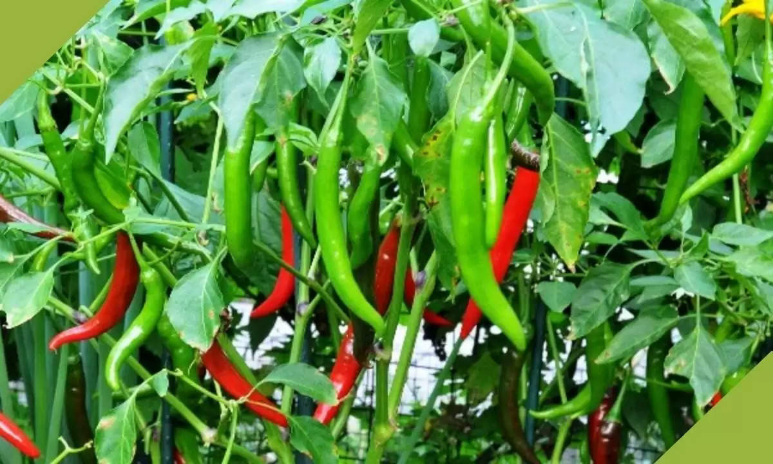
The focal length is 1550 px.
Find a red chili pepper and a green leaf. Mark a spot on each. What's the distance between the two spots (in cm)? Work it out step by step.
Red chili pepper: pixel (506, 234), depth ~ 88.2 cm
Green leaf: pixel (567, 189), depth ~ 77.9 cm
Gap in the image plane ~ 3.2 cm
Depth gap = 88.2 - 77.9 = 10.3 cm
Total distance = sqrt(gap in the image plane**2 + depth gap**2) = sqrt(3.2**2 + 10.3**2) = 10.8 cm
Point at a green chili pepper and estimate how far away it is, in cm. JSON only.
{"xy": [475, 210], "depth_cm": 69.2}
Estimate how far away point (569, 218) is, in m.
0.78
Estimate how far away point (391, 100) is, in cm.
73.1
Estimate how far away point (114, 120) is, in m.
0.75
